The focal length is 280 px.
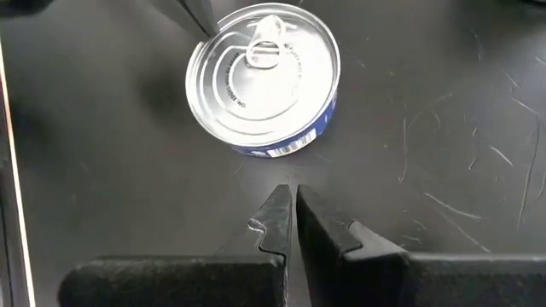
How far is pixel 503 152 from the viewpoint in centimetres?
14.7

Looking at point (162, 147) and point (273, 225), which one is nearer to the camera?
point (273, 225)

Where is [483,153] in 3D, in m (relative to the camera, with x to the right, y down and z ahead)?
(0.114, 0.001, 0.149)

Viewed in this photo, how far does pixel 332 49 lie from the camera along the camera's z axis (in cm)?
14.4

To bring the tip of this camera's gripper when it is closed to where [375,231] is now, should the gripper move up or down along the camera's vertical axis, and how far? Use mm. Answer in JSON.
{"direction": "down", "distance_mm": 25}

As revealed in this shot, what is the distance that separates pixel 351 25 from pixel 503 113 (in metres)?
0.103

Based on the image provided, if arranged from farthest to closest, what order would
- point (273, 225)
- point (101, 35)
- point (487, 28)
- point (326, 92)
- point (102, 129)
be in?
point (101, 35) → point (102, 129) → point (487, 28) → point (326, 92) → point (273, 225)

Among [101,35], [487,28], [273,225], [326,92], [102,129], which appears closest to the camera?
[273,225]

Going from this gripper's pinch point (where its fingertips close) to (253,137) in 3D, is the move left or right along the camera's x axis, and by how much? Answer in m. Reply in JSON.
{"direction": "left", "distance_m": 0.020}

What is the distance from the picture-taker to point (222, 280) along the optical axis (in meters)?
0.035

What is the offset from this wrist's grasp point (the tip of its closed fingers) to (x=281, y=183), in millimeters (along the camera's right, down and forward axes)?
(-5, 1, 59)

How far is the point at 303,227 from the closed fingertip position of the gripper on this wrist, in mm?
20

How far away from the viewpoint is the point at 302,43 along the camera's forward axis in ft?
0.481

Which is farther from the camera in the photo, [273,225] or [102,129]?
[102,129]

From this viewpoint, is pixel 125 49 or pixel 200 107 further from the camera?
pixel 125 49

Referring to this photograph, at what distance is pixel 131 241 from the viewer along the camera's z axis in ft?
0.588

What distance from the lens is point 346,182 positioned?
16.1 cm

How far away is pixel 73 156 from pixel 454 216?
253mm

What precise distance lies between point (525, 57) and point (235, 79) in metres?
0.165

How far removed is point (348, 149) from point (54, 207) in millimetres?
209

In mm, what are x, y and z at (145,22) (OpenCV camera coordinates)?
(-103, -105, 224)

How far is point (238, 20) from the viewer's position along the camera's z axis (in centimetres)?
15.5

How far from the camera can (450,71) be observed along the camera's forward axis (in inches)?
6.44

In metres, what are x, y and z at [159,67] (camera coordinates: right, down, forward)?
(-0.086, -0.064, 0.210)

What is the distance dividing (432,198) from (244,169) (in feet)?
0.355

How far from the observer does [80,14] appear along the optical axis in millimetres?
243

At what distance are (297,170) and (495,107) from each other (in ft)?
0.382
